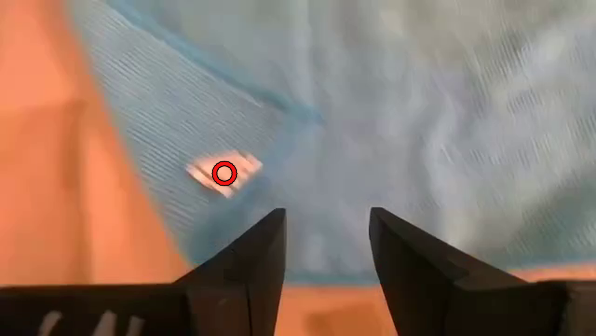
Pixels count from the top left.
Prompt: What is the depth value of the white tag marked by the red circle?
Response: Approximately 137 mm

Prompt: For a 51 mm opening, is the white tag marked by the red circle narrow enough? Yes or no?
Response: Yes

